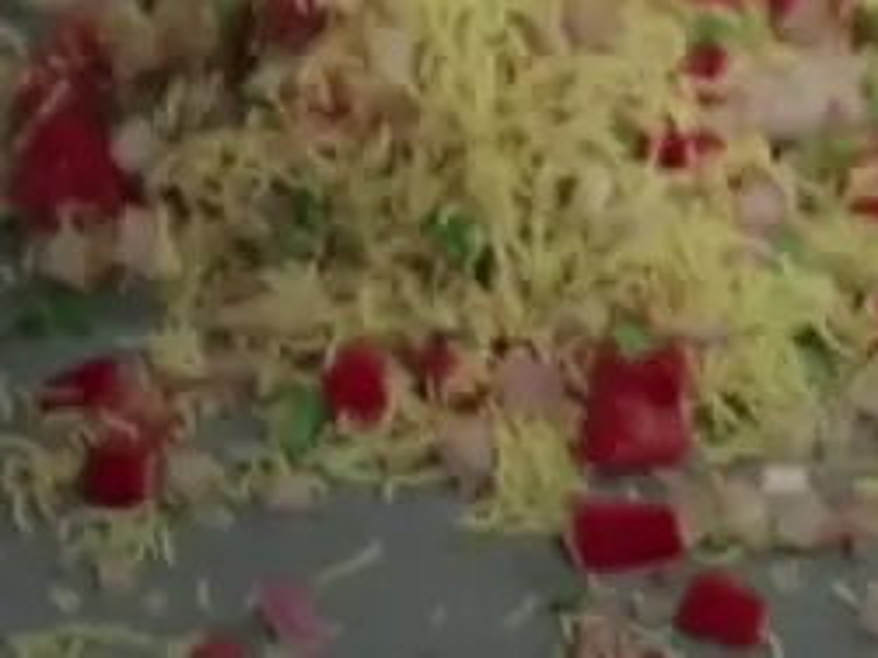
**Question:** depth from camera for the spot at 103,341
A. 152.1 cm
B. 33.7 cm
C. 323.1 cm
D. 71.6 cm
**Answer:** D.

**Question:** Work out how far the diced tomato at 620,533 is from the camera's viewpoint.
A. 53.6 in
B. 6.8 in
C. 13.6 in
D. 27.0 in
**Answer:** D.

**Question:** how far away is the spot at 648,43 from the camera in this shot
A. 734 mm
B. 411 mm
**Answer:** A.

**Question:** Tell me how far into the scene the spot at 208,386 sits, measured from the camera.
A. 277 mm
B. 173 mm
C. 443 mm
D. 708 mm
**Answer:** D.

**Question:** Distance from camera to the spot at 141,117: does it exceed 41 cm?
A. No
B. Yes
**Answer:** B.

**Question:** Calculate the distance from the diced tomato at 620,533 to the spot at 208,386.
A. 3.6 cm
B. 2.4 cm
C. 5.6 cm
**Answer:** C.

